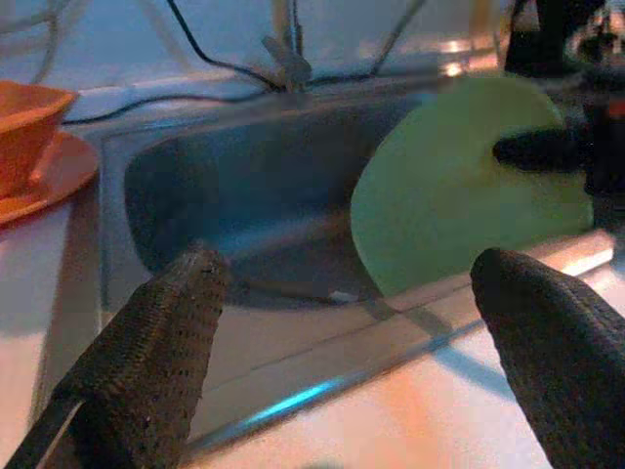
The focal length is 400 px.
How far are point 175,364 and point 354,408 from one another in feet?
0.294

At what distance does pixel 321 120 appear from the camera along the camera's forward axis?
0.494m

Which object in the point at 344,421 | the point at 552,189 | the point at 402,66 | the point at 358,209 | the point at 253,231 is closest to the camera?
the point at 344,421

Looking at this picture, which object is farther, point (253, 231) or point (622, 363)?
point (253, 231)

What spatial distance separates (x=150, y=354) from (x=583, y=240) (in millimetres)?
254

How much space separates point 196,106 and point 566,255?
17.24 inches

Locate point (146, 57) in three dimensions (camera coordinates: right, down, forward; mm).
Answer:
(-195, -216, 463)

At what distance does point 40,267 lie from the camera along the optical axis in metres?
0.216

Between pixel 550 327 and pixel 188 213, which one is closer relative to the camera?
pixel 550 327

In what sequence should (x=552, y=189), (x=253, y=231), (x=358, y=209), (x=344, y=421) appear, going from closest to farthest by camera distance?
(x=344, y=421) < (x=552, y=189) < (x=358, y=209) < (x=253, y=231)

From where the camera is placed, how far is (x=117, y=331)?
0.066 meters

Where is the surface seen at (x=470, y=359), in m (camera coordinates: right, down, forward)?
(0.064, 0.048, 0.160)

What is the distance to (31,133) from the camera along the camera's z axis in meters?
0.252

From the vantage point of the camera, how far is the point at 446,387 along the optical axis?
0.489 feet

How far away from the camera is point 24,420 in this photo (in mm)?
137

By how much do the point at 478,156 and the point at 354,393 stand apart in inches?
8.61

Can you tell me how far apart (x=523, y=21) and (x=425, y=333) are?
0.550 metres

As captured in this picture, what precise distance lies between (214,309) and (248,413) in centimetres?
6.3

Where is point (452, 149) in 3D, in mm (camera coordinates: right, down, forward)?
(108, -69, 300)

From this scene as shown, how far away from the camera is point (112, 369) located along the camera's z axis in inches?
2.31

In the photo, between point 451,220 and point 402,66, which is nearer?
point 451,220

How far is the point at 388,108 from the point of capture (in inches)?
20.48

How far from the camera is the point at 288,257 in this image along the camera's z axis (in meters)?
0.508
